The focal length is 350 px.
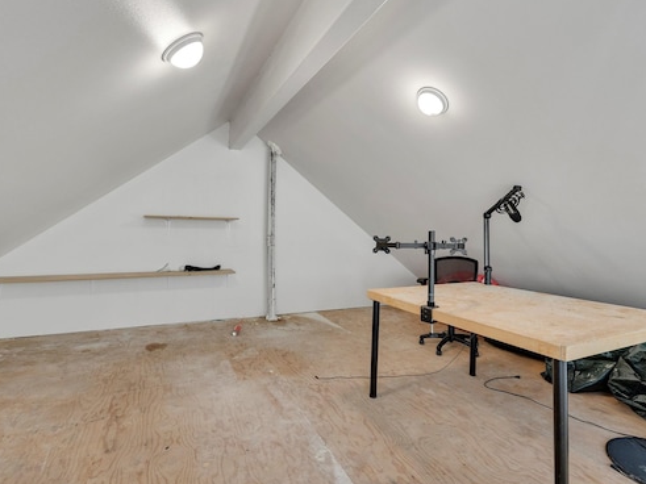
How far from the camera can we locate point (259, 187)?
4.54 meters

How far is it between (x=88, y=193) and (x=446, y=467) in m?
3.73

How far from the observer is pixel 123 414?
6.84 ft

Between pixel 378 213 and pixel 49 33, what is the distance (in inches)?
133

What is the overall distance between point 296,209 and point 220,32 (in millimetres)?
2908

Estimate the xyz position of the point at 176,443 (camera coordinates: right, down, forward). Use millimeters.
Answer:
(-736, 1020, 1804)

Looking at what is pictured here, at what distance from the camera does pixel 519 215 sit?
240cm

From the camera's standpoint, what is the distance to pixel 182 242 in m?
4.22

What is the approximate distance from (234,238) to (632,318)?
3870mm

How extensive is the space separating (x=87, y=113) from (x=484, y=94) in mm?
2284

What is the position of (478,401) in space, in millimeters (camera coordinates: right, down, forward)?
(1012, 1035, 2262)

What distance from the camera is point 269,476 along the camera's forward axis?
61.5 inches

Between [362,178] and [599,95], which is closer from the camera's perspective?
[599,95]

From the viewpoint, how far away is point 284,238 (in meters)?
4.67

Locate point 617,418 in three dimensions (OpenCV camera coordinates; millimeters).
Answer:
(1749, 1046, 2048)

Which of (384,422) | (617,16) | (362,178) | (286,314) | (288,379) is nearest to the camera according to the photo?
(617,16)

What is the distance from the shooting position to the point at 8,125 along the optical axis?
1613mm

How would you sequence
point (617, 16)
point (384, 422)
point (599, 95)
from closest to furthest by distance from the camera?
1. point (617, 16)
2. point (599, 95)
3. point (384, 422)

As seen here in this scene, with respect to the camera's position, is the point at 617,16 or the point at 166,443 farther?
the point at 166,443

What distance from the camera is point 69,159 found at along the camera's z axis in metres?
2.45

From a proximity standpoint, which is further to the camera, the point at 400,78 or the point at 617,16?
the point at 400,78

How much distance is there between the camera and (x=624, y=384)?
226 centimetres

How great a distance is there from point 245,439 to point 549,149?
2320 mm
